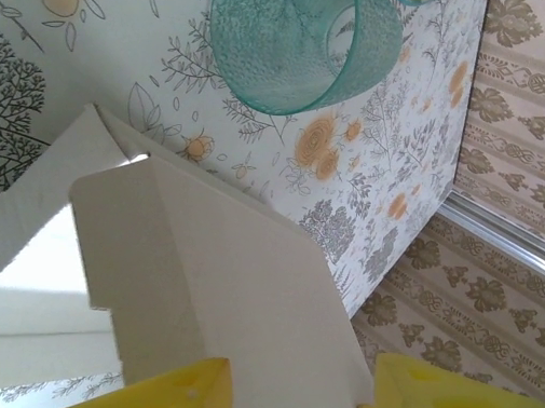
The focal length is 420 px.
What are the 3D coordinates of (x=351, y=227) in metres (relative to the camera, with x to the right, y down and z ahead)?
(0.095, 0.028, 0.500)

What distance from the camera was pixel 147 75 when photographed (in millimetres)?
202

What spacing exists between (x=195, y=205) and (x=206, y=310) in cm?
4.2

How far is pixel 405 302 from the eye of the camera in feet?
2.54

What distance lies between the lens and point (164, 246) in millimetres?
127

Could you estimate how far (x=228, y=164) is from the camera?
27.7cm

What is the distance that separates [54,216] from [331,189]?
297mm

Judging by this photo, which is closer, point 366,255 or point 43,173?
point 43,173

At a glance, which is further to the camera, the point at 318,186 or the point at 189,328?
the point at 318,186

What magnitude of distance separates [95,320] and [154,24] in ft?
0.57

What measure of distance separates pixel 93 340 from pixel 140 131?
0.14m

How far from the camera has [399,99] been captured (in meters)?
0.41

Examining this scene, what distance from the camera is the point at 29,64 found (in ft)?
0.54

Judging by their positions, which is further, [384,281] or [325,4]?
[384,281]

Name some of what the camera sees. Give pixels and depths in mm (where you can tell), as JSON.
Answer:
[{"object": "teal cup", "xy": [298, 32], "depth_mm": 256}, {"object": "box", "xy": [217, 275]}]

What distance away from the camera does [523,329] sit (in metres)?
0.70

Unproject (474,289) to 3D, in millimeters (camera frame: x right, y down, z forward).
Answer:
(375, 159, 753)

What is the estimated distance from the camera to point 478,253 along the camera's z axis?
0.78m
